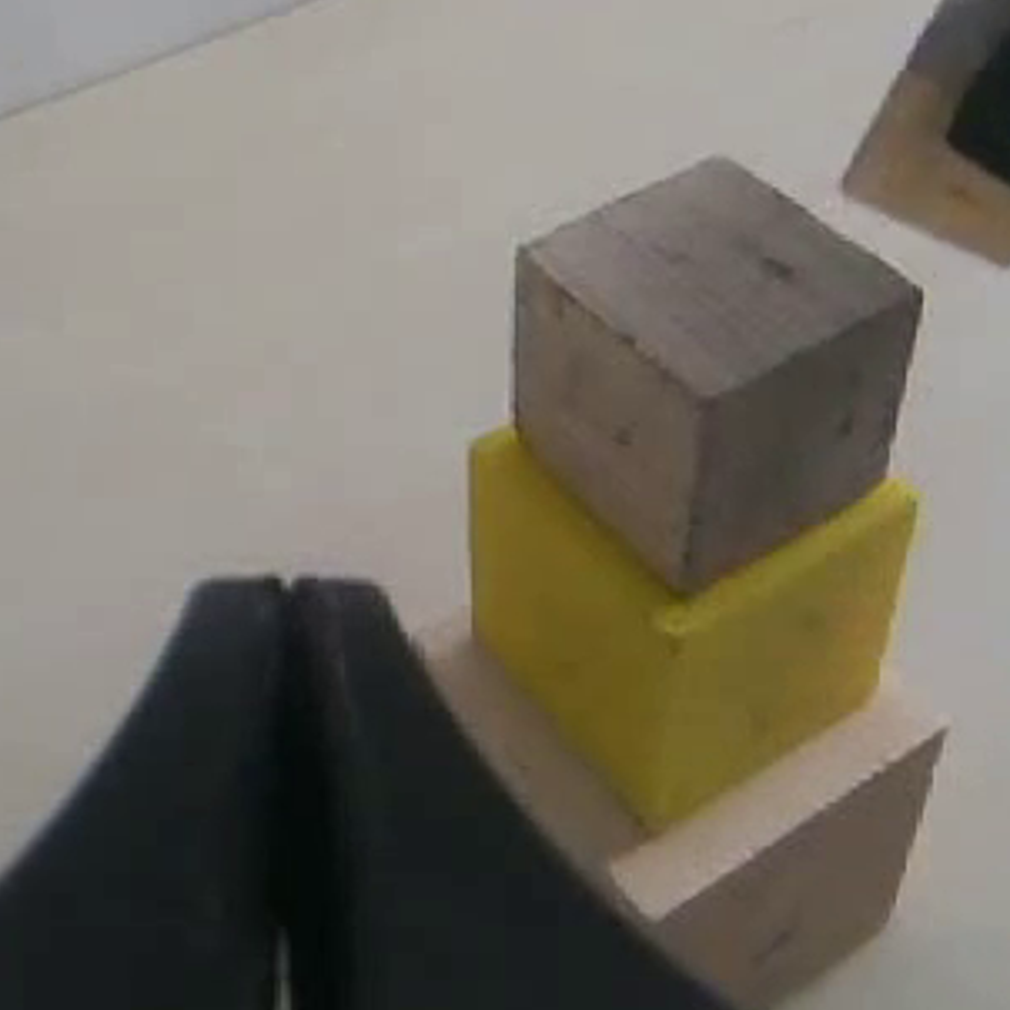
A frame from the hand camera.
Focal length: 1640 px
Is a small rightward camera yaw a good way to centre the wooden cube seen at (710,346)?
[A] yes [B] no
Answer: [A]
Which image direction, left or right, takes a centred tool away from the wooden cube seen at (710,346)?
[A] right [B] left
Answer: [B]
